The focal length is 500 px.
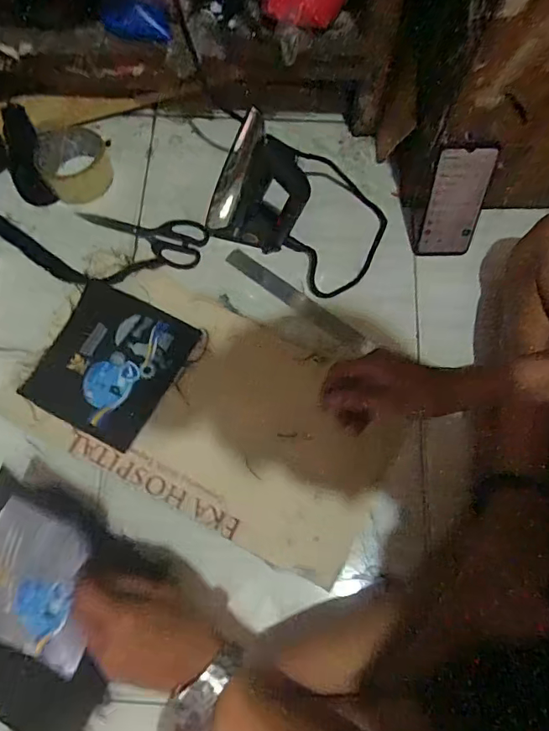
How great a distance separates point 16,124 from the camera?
72.0cm

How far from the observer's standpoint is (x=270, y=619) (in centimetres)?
55.4

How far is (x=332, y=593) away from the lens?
1.850ft

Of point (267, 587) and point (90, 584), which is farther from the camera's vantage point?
point (267, 587)

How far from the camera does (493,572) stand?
47.4cm

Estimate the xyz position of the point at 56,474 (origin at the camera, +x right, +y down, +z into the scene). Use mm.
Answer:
(-260, 131, 603)

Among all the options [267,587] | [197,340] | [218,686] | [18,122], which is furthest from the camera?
[18,122]

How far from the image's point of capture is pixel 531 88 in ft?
1.624

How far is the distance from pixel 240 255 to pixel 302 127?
0.695 ft

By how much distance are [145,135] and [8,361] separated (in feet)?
1.236

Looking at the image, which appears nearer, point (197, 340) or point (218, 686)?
point (218, 686)

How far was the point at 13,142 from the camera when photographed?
0.722 metres

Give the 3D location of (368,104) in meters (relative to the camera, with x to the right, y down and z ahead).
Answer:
(0.128, -0.355, 0.684)

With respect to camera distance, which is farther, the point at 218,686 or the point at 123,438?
the point at 123,438

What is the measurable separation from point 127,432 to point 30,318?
210 millimetres

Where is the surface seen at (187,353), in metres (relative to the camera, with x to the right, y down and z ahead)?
(-0.108, -0.015, 0.628)

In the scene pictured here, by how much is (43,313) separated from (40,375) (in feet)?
0.277

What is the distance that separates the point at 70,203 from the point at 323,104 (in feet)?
1.248

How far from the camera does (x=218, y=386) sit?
612 mm

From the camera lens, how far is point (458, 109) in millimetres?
525

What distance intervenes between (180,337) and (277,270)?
6.39 inches

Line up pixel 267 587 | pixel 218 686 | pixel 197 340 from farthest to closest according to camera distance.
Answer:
pixel 197 340
pixel 267 587
pixel 218 686

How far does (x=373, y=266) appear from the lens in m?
0.675
